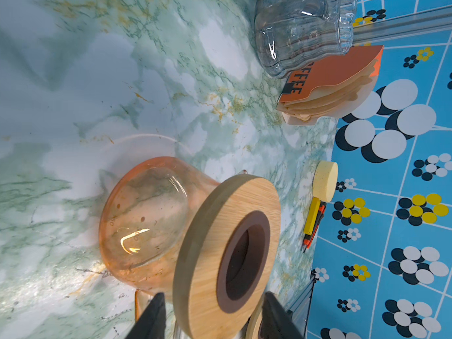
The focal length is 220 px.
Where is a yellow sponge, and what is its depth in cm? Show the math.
Position in the image: (327, 172)
Edge pixels: (321, 200), (328, 161)
Size in the image = √((328 − 321)² + (200 − 161)²) = 40 px
Real size ≈ 9.6 cm
Depth = focal length × real size ÷ size in the image = 220 × 9.6 ÷ 40 = 52.8 cm
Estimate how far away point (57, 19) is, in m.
0.126
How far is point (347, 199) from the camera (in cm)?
69.5
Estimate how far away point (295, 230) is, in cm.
52.0
